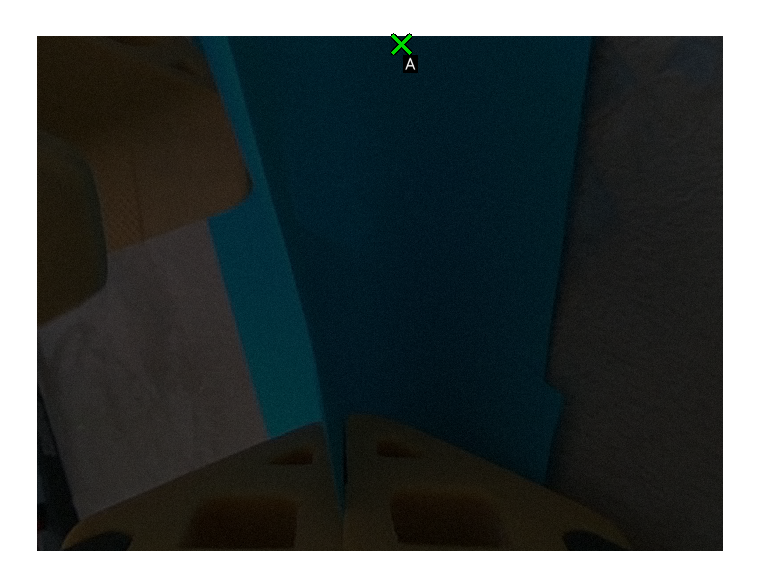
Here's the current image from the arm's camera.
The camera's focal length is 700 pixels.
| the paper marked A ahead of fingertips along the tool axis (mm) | 7 |
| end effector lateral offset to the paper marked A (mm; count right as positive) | +6 |
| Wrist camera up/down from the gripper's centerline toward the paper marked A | up |
